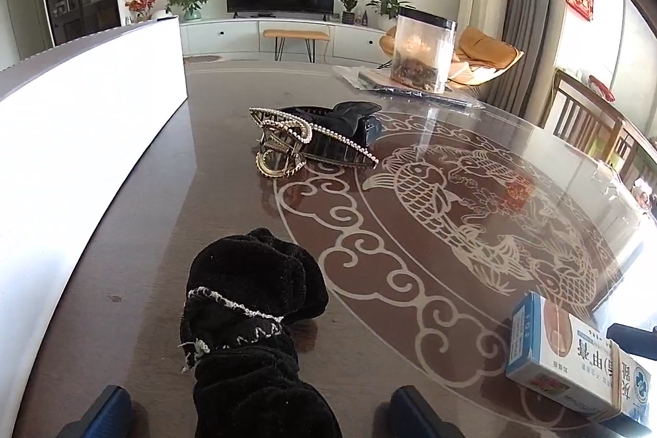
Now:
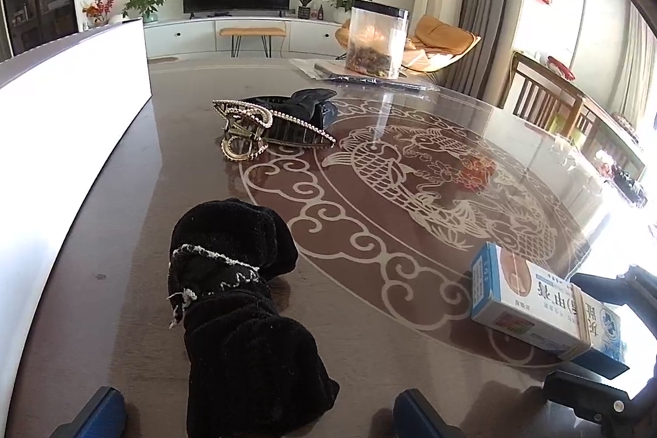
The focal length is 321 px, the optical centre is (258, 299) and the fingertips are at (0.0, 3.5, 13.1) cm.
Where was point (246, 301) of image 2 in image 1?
[264, 362]
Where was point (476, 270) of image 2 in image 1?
[517, 322]
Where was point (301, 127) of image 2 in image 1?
[342, 144]
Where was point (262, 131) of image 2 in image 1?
[300, 147]
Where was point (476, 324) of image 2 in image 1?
[509, 382]
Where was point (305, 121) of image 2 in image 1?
[347, 137]
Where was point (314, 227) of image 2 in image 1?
[349, 261]
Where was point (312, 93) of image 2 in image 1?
[355, 106]
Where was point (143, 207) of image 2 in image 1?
[170, 221]
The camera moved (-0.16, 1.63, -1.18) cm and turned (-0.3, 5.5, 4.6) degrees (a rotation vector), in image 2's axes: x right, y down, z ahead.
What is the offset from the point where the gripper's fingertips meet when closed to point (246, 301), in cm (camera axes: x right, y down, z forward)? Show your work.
Match in image 1: (264, 362)
Lens distortion: small
Corrected for the turn = (264, 362) rotated by (0.3, -5.5, -4.6) degrees = (238, 361)
Disparity in y = 361 - 301 = 60 px
Pixels from centre = 361 - 299 = 62 px
Depth = (focal length * move down - pixels from centre * move ahead) / disparity = (321 * 1.63 - 62 * (-1.18)) / 60 = (523.23 - (-73.16)) / 60 = 596.39 / 60 = 9.9 cm
Right of the camera = (x - centre x) * depth / focal length = (246 - 258) * 9.9 / 321 = -0.4 cm
Down from the camera = (y - centre y) * depth / focal length = (301 - 299) * 9.9 / 321 = 0.1 cm
From the fingertips = (right, down, depth) - fingertips = (-0.4, 0.1, 9.9) - (0.0, 3.5, 13.1) = (-0.4, -3.4, -3.2) cm
If I closed now, would that point be between the fingertips? no
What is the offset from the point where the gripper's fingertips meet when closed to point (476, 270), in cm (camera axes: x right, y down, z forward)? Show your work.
Match in image 1: (517, 322)
Lens distortion: too large to triangulate
Estimated depth: about 14.6 cm
Right of the camera: about 12.0 cm
Down from the camera: about -1.6 cm
From the fingertips = (right, down, depth) - fingertips = (12.0, -1.6, 14.6) - (0.0, 3.5, 13.1) = (12.0, -5.1, 1.5) cm
If I closed now, would that point be between the fingertips? no
